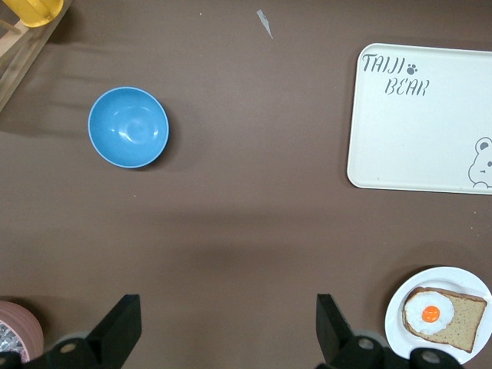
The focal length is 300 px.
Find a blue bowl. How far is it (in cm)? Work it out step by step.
Location: (128, 124)
Edges: (98, 98), (157, 156)
Size in the image = sqrt((157 - 98)**2 + (156 - 98)**2) = 83 px
True size ~ 13.5 cm
Depth = focal length * true size / size in the image = 300 * 13.5 / 83 = 48.8 cm
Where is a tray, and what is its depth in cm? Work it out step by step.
Location: (420, 134)
Edges: (419, 190), (426, 48)
Size in the image = sqrt((426 - 419)**2 + (190 - 48)**2) = 142 px
True size ~ 26.5 cm
Depth = focal length * true size / size in the image = 300 * 26.5 / 142 = 56.0 cm
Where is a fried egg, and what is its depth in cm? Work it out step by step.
Location: (429, 310)
Edges: (412, 328), (444, 295)
Size in the image = sqrt((444 - 412)**2 + (328 - 295)**2) = 46 px
True size ~ 8.9 cm
Depth = focal length * true size / size in the image = 300 * 8.9 / 46 = 58.0 cm
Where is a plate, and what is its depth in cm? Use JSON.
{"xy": [451, 278], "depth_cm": 57.6}
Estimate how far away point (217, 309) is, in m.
0.60
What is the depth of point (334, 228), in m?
0.58
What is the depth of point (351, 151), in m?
0.56
